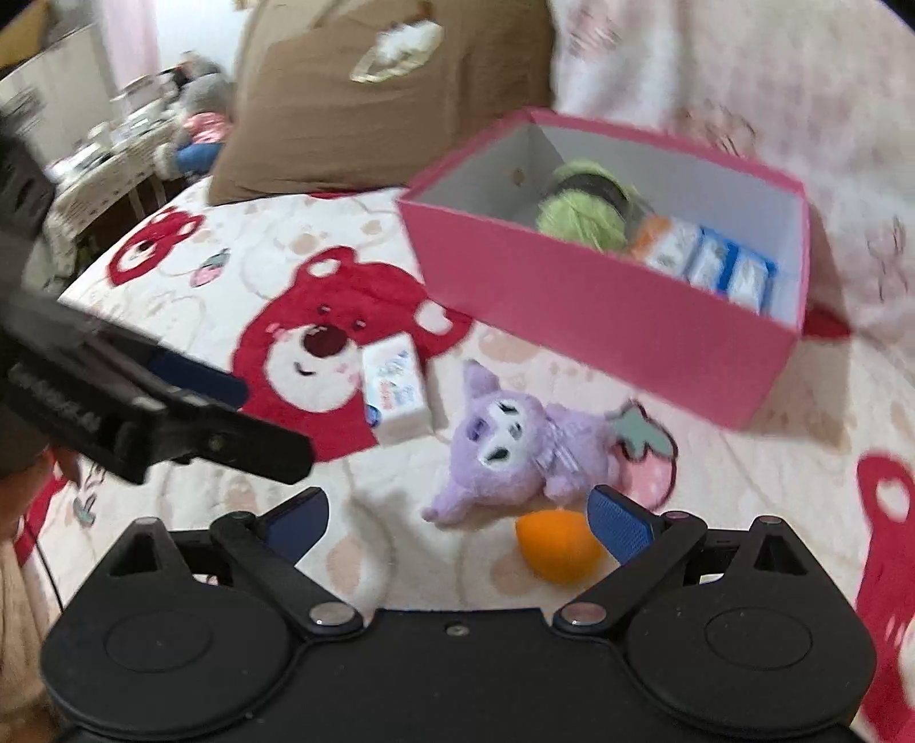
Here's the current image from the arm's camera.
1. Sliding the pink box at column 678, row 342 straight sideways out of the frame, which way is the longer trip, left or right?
Left.
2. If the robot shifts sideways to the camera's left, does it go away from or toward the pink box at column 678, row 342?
Away from.
